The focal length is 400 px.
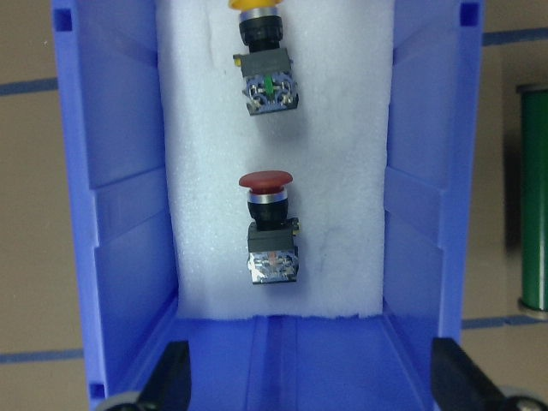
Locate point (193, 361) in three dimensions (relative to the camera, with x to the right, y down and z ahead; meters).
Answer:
(-0.057, 0.107, 0.274)

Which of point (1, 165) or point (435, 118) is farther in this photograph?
point (1, 165)

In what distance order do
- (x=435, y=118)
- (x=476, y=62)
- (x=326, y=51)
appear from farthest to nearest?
1. (x=326, y=51)
2. (x=435, y=118)
3. (x=476, y=62)

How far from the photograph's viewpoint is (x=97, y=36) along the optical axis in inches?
8.23

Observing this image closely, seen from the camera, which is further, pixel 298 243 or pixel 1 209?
pixel 1 209

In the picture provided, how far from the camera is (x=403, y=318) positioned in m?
0.269

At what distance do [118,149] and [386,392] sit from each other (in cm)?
21.6

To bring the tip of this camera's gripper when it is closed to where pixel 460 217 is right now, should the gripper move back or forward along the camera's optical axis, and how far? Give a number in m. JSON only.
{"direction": "forward", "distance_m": 0.039}

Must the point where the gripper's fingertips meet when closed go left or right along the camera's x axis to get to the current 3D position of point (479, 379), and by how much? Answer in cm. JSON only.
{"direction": "right", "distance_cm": 4.6}

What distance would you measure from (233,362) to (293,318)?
0.071m

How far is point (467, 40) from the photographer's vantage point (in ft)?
0.607

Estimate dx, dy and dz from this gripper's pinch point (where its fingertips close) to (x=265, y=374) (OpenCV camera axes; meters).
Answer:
(-0.019, 0.051, 0.097)

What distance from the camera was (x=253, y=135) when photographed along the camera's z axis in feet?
0.987

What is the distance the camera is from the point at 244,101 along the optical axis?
0.295 meters

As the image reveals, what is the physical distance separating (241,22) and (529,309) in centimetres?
27.9

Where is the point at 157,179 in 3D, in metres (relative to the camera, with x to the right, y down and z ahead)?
(-0.087, -0.020, 0.293)

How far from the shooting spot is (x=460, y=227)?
20.1 centimetres

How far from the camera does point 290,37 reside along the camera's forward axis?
0.286 metres

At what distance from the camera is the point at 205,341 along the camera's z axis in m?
0.298

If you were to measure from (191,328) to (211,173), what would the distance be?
0.124 meters

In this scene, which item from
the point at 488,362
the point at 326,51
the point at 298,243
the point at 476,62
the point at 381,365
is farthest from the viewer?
the point at 488,362

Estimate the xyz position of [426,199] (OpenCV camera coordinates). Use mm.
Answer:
(84, -4, 220)

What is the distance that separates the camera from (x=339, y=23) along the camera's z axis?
0.283 meters

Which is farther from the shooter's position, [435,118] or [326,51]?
[326,51]

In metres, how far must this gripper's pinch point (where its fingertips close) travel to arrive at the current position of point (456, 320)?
0.098

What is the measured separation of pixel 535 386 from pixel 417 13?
35.0 cm

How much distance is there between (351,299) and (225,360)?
11.1cm
